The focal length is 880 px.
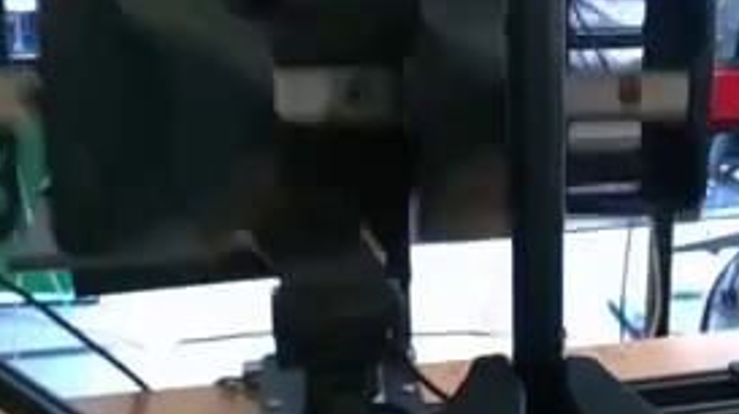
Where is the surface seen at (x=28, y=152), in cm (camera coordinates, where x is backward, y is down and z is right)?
(-17.7, -1.0, -6.5)

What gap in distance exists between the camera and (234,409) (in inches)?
27.92

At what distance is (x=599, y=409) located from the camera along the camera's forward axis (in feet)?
0.281

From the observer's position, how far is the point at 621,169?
208 millimetres

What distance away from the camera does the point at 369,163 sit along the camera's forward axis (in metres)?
0.186

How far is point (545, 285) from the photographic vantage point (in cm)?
10.0

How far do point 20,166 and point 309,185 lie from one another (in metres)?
0.056

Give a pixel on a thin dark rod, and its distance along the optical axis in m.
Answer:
(531,106), 0.100 m

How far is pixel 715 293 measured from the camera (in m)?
2.069

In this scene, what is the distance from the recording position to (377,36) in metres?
0.182

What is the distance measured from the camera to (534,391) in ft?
0.312

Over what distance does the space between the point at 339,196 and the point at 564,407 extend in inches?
4.06

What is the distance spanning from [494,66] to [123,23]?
66mm

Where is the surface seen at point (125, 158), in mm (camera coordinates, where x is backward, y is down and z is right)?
(-166, -9, -44)

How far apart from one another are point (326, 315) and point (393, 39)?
40.6 cm
